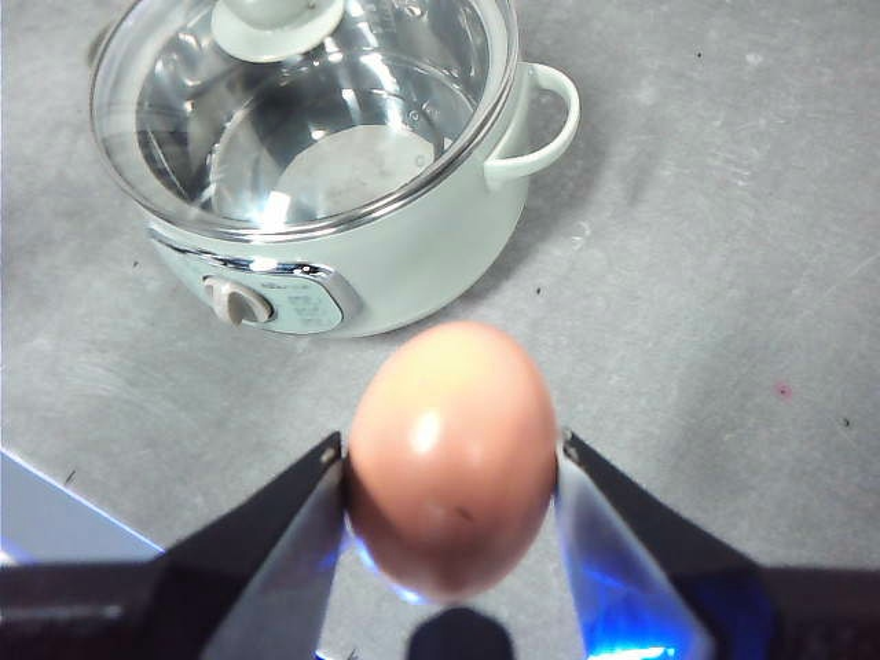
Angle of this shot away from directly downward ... 25°
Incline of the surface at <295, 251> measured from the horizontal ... 80°
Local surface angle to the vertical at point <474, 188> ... 6°
